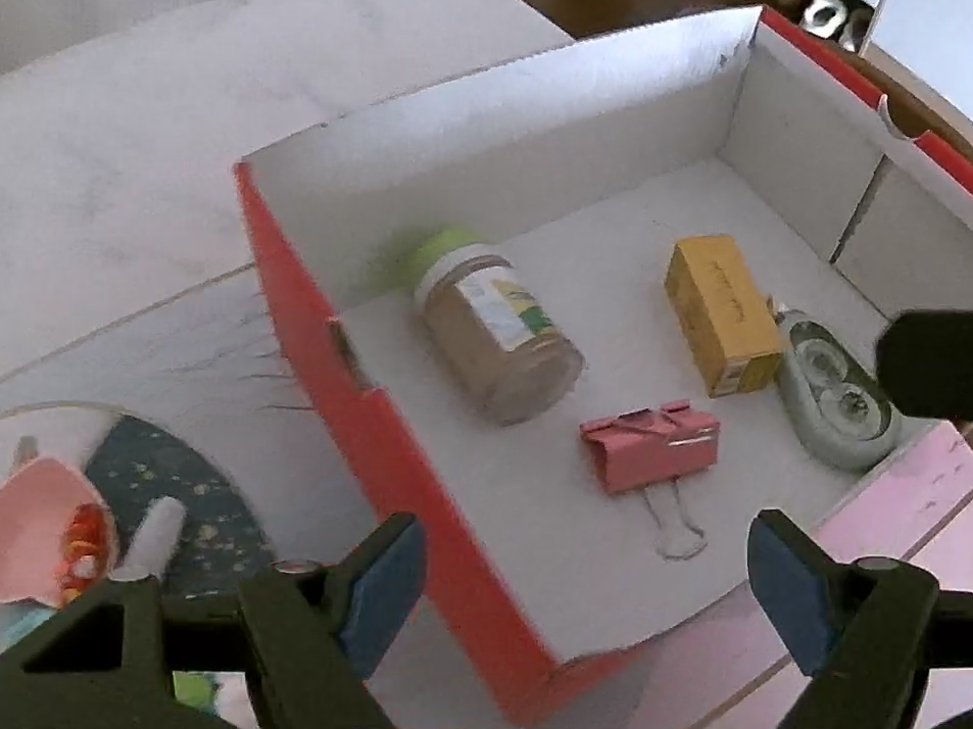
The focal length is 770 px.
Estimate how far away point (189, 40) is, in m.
0.466
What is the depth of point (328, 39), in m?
0.482
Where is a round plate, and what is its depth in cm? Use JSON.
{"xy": [157, 473], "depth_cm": 28.9}
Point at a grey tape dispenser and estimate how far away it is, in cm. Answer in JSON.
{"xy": [837, 390], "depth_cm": 34.7}
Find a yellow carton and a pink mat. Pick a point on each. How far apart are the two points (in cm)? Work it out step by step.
Yellow carton: at (722, 313), depth ≈ 33.8 cm
Pink mat: at (954, 516), depth ≈ 33.2 cm
Offset in the image plane ≈ 15.0 cm
Depth offset = 33.8 - 33.2 = 0.6 cm
Distance = sqrt(offset in the image plane^2 + depth offset^2) = sqrt(15.0^2 + 0.6^2) = 15.0 cm
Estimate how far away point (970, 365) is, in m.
0.105
